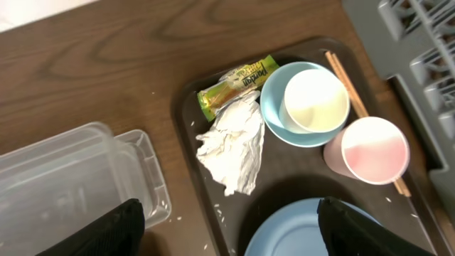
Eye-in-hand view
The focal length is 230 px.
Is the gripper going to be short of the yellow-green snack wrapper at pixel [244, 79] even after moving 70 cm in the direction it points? no
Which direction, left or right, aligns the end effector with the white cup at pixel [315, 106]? Right, as far as I can tell.
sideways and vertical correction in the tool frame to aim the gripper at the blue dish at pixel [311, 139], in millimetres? Shift 110 mm right and 77 mm down.
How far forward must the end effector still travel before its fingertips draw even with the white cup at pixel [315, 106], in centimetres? Approximately 18.6 cm.
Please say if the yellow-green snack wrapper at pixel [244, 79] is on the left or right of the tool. Right, that's it.
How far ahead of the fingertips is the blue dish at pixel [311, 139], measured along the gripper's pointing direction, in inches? Looks like 7.8 in.
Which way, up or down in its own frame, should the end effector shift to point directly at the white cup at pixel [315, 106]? The gripper should go down.
